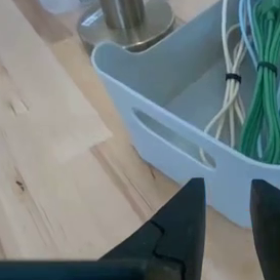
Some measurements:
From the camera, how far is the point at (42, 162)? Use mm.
260mm
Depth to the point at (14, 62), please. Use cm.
34.7cm
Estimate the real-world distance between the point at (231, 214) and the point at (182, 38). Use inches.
5.2in
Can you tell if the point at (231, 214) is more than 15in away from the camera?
no
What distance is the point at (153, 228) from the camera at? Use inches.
2.9in
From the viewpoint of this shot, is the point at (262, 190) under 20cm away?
yes
